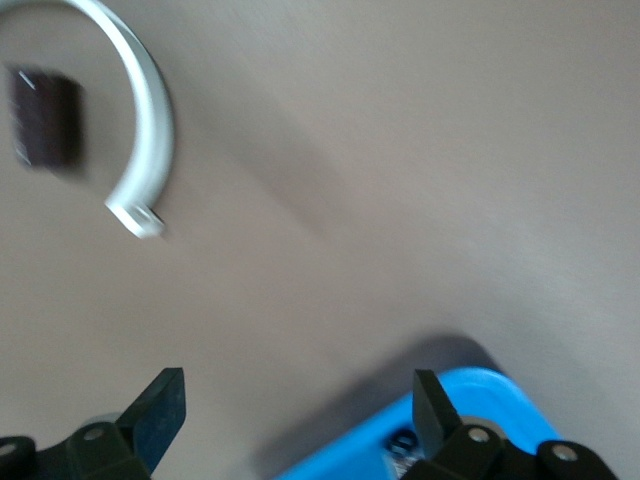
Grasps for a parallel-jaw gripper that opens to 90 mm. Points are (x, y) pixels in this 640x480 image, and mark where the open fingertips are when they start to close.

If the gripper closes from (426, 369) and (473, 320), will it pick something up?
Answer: No

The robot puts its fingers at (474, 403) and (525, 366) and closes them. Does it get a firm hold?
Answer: Yes

